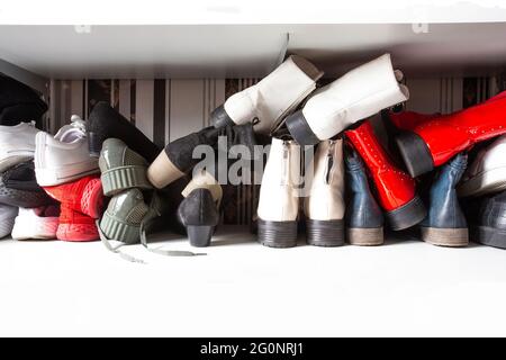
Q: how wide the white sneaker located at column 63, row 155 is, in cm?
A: I'd estimate 10.7 centimeters.
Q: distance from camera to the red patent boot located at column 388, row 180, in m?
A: Roughly 0.814 meters from the viewpoint.
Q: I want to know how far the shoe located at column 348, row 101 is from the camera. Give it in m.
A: It's about 0.774 meters away.
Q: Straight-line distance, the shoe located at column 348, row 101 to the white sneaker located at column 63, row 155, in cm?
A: They're about 47.4 centimeters apart.
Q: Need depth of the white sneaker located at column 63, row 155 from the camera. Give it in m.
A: It's roughly 0.841 meters from the lens.
